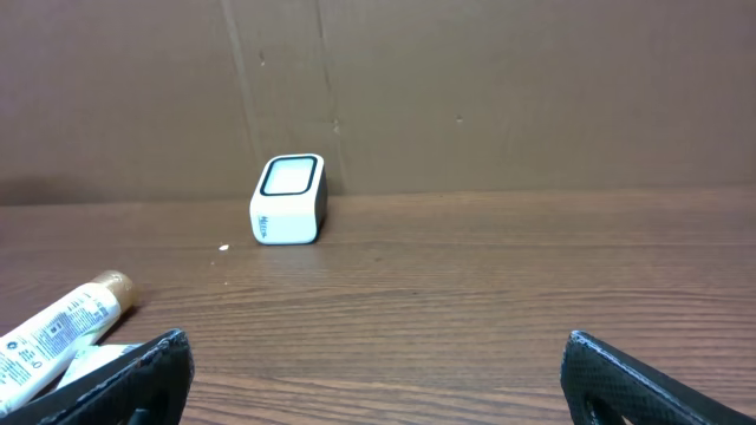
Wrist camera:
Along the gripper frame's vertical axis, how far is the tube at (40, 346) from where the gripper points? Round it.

down 17 cm

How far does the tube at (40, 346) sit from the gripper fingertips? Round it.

38 cm

